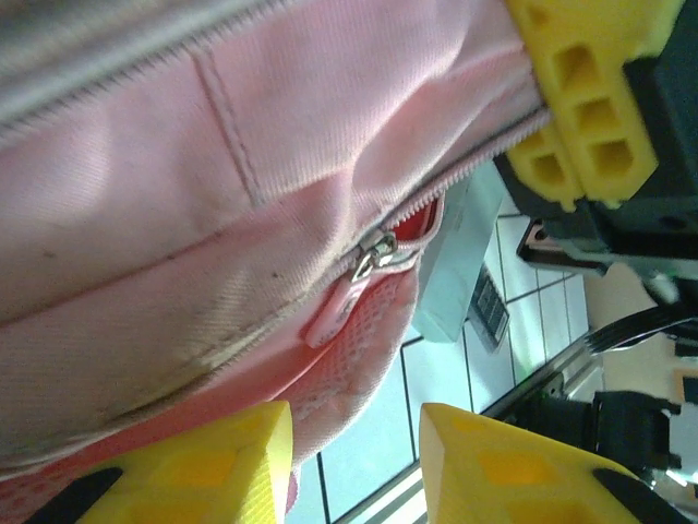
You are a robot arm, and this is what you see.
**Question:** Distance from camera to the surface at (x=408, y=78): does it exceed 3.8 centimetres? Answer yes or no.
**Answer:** Yes.

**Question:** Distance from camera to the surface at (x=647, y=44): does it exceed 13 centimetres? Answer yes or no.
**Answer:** No.

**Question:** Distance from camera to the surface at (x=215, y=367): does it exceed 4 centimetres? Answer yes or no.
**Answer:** Yes.

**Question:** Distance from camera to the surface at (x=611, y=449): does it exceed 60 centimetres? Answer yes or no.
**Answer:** No.

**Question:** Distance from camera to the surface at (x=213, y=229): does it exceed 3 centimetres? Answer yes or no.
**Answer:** Yes.

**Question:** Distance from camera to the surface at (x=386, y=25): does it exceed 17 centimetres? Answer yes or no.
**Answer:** No.

